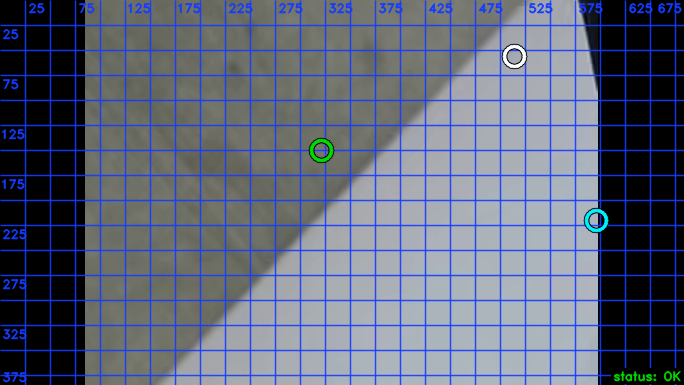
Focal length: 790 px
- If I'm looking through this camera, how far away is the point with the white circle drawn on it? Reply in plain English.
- It's 71.3 cm away.
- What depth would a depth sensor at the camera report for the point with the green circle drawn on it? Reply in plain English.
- Roughly 72.0 cm from the viewpoint.
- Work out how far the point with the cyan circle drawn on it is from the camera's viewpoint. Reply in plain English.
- It's about 43.8 cm away.
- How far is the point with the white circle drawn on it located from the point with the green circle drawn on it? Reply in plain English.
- Close to 18.8 cm.
